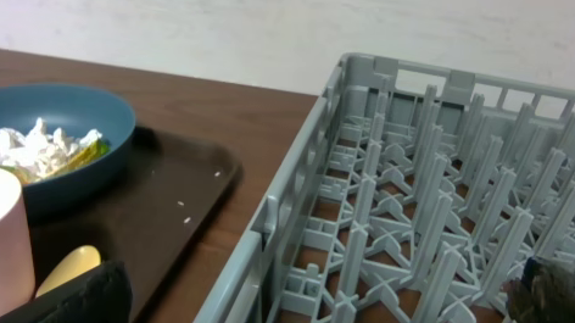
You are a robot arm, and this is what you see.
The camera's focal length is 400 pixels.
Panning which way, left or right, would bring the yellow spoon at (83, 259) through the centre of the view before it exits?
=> Left.
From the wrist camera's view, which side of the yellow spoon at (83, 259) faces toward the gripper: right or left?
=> Right.
